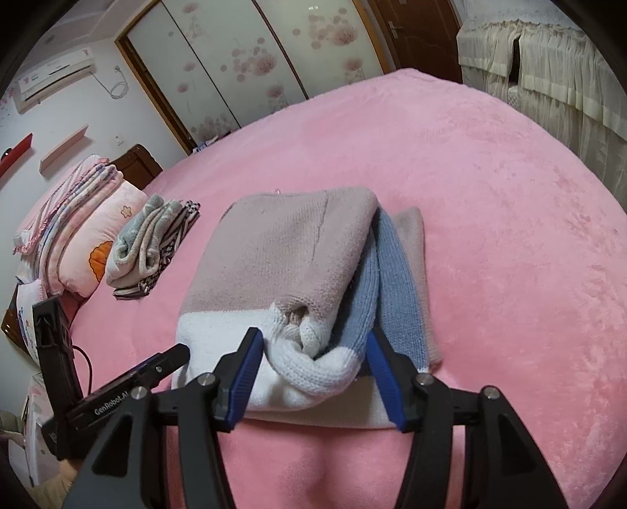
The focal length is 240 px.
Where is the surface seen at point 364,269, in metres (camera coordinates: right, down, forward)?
(0.035, 0.000, 0.169)

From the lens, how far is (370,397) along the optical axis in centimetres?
13.8

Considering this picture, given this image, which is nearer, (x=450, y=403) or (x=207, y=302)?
(x=450, y=403)

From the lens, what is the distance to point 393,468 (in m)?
0.116

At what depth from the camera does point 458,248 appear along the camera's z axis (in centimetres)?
19.9

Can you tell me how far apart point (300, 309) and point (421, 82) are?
0.991m

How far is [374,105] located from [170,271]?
706 mm

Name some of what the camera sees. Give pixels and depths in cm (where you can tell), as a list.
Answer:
- wardrobe (250,62)
- blue sleeve (392,282): 18.2 cm
- sweater (281,254): 20.2 cm

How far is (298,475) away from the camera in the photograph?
0.434ft

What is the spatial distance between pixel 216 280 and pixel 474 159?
0.364 m

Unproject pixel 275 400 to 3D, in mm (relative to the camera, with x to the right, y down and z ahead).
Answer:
(-24, 80, 130)

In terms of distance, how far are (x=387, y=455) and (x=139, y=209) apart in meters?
1.312

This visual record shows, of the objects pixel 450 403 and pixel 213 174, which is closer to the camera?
pixel 450 403

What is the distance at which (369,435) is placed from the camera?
13.8cm

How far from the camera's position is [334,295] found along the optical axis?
14.2 cm

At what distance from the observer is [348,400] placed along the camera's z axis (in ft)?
0.464

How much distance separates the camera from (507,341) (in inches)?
5.27
